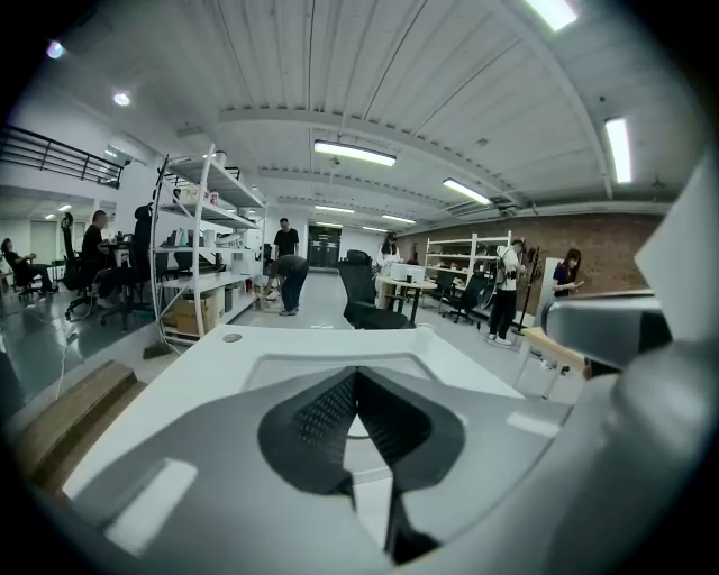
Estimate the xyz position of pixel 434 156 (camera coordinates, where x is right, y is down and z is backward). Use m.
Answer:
(0.827, -1.399, -1.486)

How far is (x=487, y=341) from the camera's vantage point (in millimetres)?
1731

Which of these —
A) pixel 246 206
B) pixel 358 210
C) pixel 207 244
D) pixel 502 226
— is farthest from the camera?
pixel 358 210

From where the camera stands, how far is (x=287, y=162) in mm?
2149

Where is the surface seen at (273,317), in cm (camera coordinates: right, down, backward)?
(-99.6, 38.4, -184.7)

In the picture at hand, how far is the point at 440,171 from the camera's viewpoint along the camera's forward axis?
1963 mm

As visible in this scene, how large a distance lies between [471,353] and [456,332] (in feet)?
1.676

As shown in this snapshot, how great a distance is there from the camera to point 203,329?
927mm

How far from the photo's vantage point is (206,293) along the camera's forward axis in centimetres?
104.4

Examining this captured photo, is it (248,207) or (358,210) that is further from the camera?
(358,210)

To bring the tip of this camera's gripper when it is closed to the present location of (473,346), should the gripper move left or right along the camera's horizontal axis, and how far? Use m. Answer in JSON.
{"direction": "right", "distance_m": 1.297}

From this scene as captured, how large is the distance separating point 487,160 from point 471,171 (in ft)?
0.784

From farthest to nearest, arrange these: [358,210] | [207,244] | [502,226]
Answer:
[358,210], [502,226], [207,244]

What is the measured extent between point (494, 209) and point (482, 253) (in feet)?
2.687

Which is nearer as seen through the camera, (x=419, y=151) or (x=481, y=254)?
(x=419, y=151)

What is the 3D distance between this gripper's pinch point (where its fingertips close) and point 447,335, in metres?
2.159

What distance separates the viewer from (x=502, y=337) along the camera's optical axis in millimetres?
1701

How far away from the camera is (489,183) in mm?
1697

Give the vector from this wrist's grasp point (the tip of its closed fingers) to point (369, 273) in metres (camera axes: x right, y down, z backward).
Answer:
(0.087, -0.153, -1.360)

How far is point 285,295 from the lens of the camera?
1.949 m

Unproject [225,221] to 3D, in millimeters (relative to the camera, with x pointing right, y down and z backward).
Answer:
(-1409, -670, -1458)

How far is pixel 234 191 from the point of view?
1.354m

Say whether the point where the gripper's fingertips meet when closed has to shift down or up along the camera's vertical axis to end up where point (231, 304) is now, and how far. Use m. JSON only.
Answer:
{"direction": "down", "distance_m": 0.152}

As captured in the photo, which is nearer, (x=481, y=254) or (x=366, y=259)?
(x=366, y=259)

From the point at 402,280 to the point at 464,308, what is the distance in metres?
1.366

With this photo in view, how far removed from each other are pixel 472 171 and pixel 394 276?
165.8 cm

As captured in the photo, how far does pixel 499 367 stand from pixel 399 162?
8.786 ft
